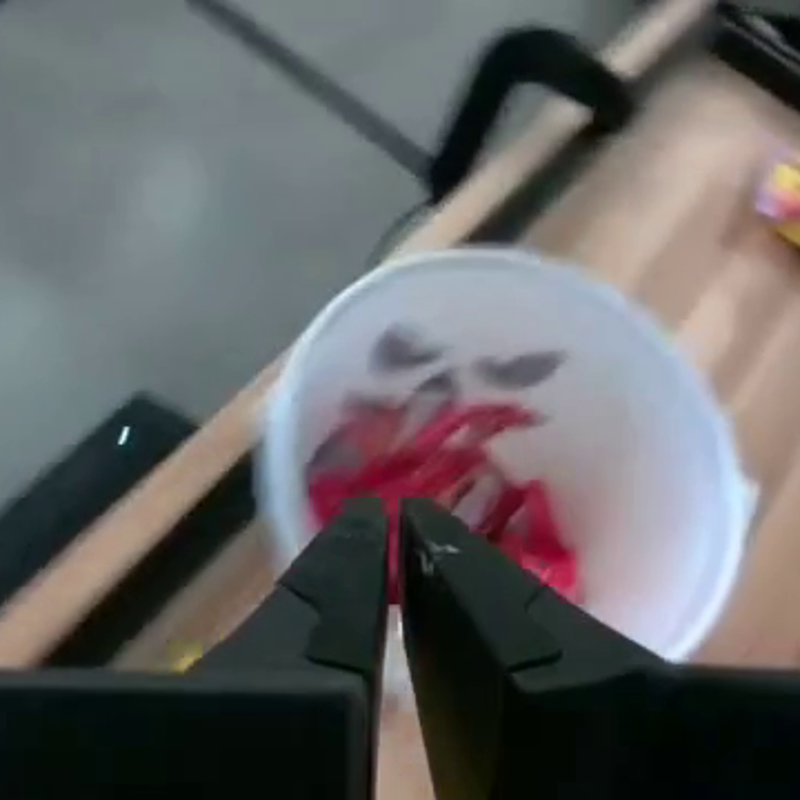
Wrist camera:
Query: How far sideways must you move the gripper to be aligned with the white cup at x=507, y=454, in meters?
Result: About 0.063 m right.
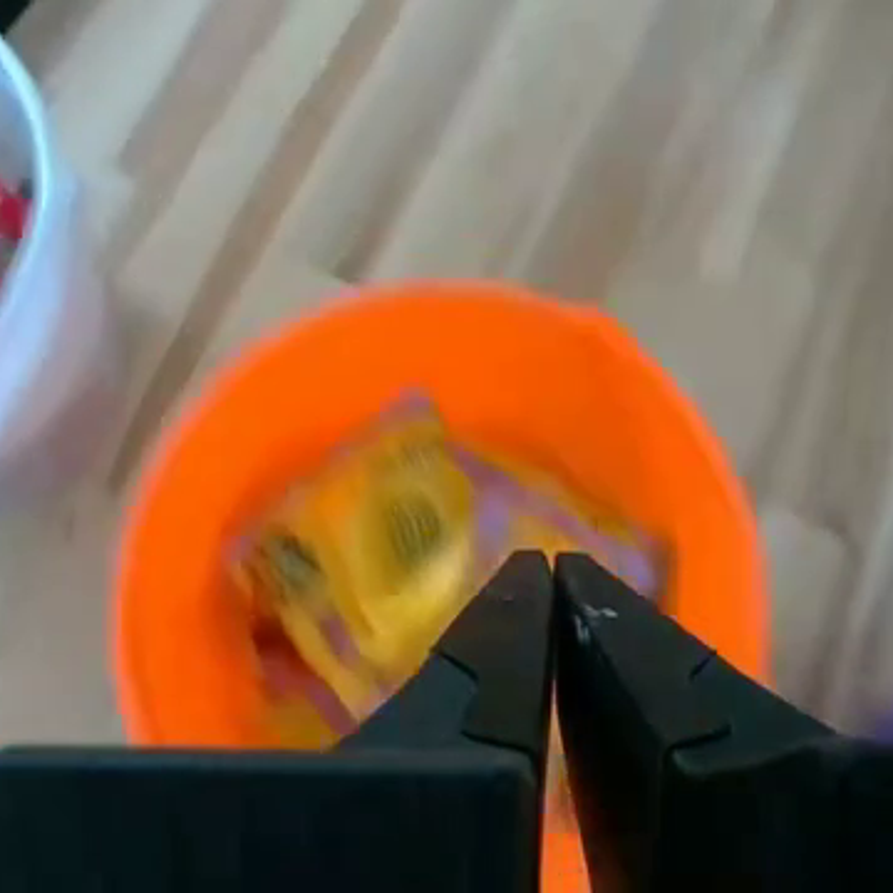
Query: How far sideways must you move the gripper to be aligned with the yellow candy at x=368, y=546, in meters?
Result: About 0.042 m left.
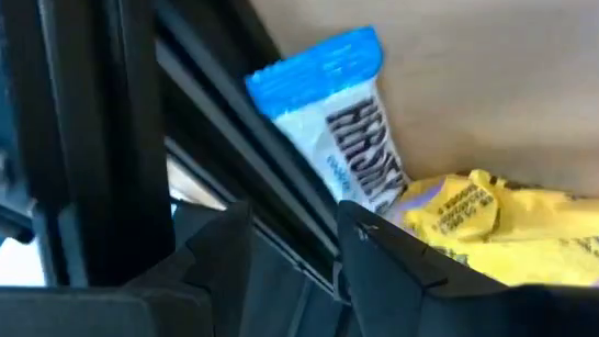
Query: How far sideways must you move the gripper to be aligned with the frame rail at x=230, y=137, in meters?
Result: About 0.022 m left.
